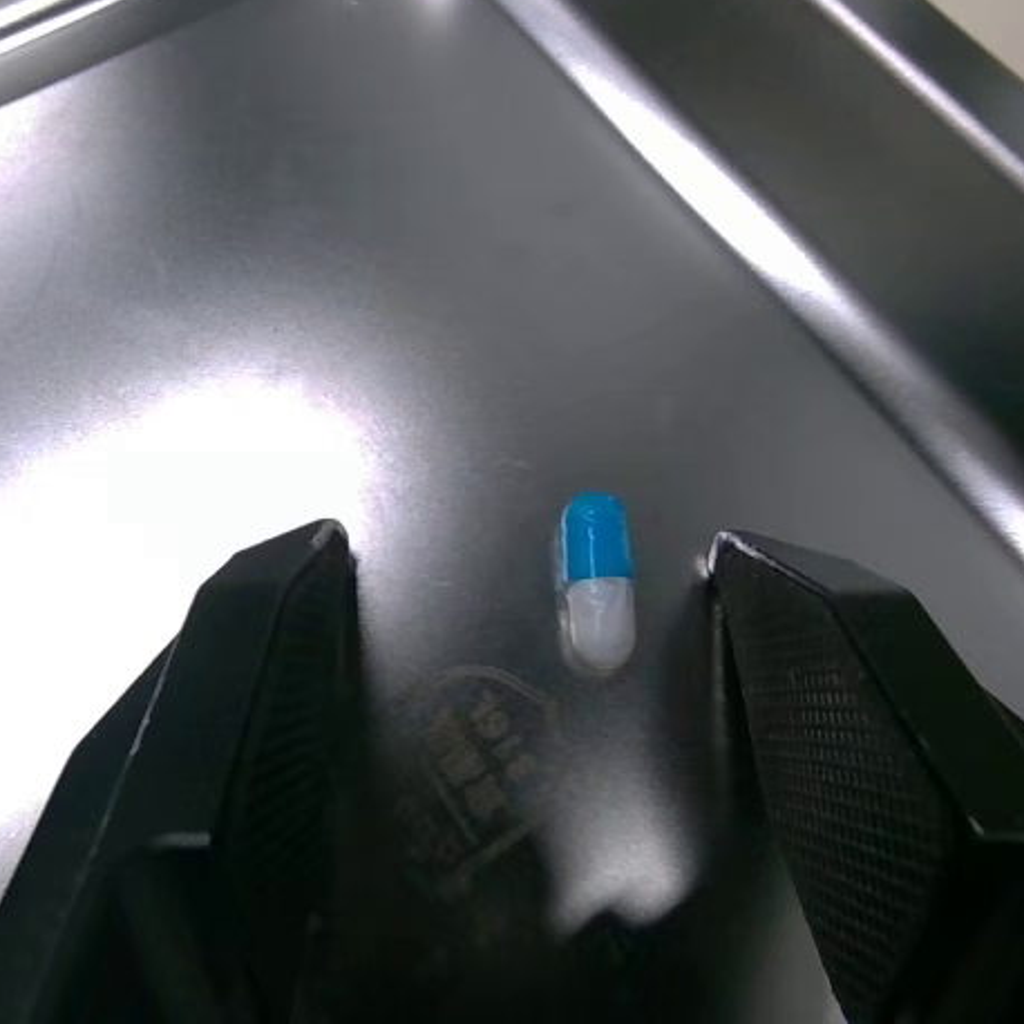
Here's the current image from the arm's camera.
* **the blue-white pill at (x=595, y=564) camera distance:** 4 inches
